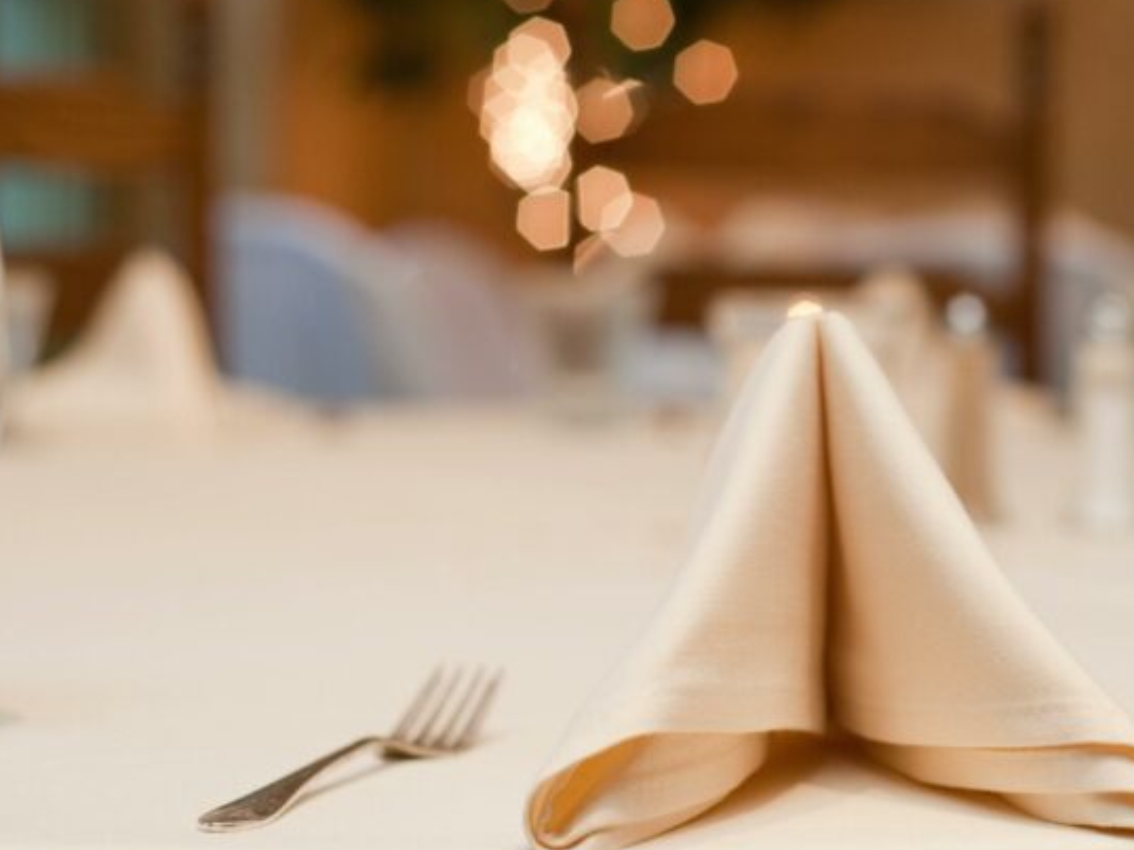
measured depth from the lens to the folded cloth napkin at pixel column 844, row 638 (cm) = 101.0
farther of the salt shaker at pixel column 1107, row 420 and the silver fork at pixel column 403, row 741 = salt shaker
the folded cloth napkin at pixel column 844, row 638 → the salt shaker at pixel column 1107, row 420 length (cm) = 54.3
